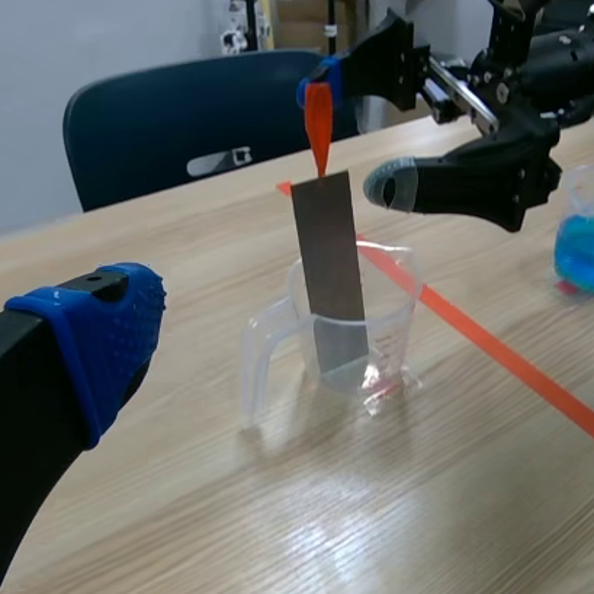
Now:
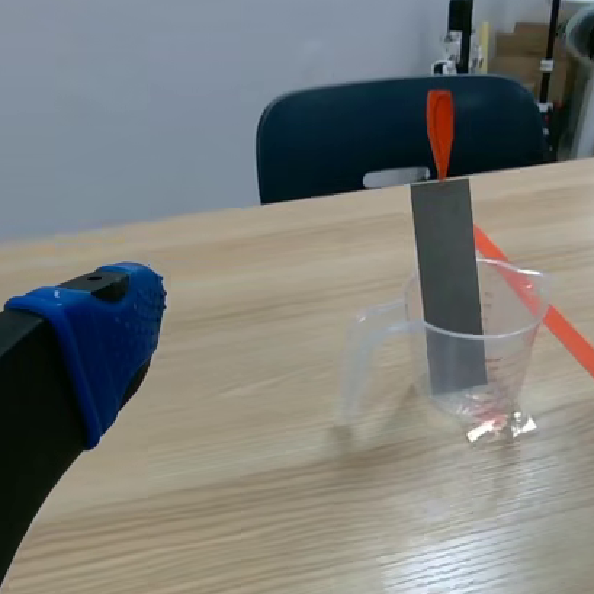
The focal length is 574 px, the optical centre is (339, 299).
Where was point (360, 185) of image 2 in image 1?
[186, 174]
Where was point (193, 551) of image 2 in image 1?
out of view
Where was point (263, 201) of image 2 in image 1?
[85, 205]
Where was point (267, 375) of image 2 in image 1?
[156, 395]
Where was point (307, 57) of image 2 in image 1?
[87, 36]
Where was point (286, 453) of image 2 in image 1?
[202, 470]
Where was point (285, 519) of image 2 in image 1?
[222, 536]
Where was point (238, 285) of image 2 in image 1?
hidden
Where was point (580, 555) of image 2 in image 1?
[488, 489]
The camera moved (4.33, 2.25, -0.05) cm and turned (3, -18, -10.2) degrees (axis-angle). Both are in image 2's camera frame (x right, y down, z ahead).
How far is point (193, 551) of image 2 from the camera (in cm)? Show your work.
Same point in image 1: out of view, so can't triangulate
Estimated depth ≈ 32.5 cm
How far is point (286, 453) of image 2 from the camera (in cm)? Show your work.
Same point in image 1: (202, 470)
Lens distortion: small
Corrected for the turn = (202, 470) rotated by (-3, 18, 10.2) degrees = (353, 486)
Parallax in x = 353 − 286 = 67 px
Pixels from centre = 353 − 339 = 14 px
Depth = (focal length × move right − pixels from centre × move ahead) ÷ parallax = (574 × 4.33 − 14 × (-0.05)) ÷ 67 = (2485.42 − (-0.7)) ÷ 67 = 2486.12 ÷ 67 = 37.1 cm
